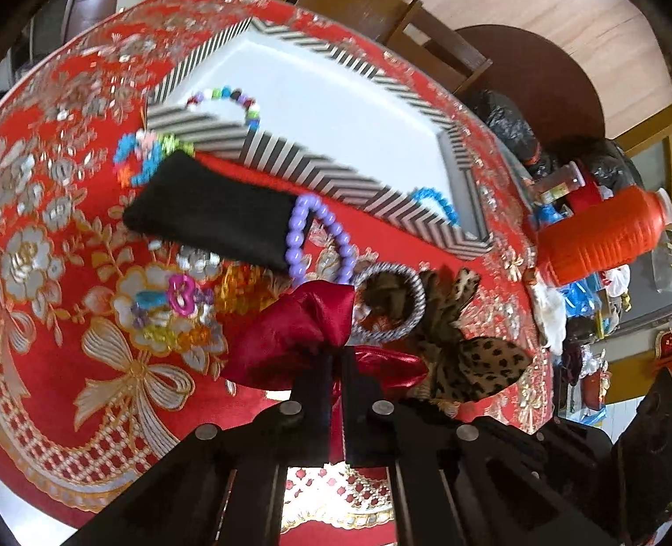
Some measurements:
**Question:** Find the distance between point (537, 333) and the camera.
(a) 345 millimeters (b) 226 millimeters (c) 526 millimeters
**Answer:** (a) 345 millimeters

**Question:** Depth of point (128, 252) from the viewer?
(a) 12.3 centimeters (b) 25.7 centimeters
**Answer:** (a) 12.3 centimeters

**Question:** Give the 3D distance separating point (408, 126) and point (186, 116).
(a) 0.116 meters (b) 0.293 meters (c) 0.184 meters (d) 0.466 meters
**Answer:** (b) 0.293 meters

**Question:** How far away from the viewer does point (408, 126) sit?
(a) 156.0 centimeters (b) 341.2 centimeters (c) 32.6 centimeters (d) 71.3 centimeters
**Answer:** (c) 32.6 centimeters

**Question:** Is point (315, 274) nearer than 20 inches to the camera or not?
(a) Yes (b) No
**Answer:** (a) Yes

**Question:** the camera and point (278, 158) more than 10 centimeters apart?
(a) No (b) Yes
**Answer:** (b) Yes

